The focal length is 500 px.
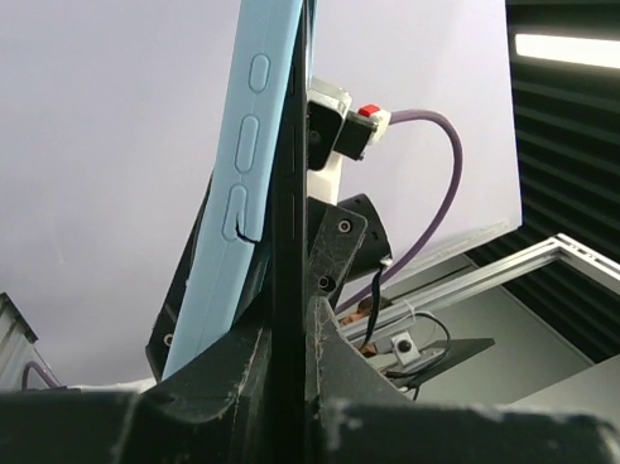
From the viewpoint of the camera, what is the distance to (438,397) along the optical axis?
294.4 centimetres

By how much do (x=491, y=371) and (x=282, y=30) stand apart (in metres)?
3.236

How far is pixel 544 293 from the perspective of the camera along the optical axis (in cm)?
323.4

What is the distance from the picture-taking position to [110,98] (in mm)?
693

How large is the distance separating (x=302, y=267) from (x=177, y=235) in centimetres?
72.4

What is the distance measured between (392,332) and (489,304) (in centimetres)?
292.0

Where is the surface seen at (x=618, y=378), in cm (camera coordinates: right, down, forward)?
(169.2, 80.7, 266.6)

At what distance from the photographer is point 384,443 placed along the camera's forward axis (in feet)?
0.104

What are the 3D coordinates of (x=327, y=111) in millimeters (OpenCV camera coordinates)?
(9, -61, 254)

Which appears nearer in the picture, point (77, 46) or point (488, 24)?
point (77, 46)

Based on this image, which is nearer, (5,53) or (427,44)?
(5,53)

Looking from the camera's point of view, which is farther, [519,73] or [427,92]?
[519,73]

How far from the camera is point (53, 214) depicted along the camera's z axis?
0.728m

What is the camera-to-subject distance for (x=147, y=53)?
27.02 inches

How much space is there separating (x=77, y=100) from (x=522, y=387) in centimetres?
285.1

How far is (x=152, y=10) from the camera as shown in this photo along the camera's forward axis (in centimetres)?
66.9

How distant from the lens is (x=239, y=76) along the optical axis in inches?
4.18
